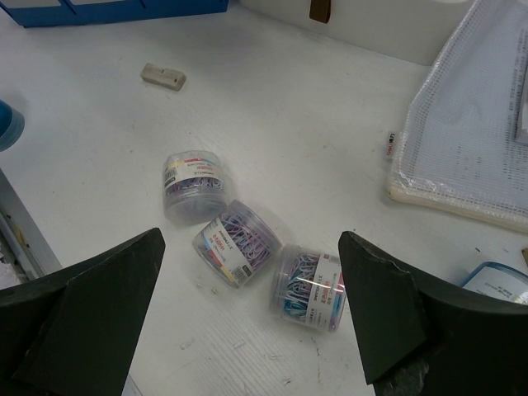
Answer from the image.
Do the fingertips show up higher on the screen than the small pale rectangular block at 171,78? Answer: No.
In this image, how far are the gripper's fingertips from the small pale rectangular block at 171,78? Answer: That's about 30.2 cm.
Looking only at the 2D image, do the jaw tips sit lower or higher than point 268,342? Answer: In the 2D image, the jaw tips appear higher than point 268,342.
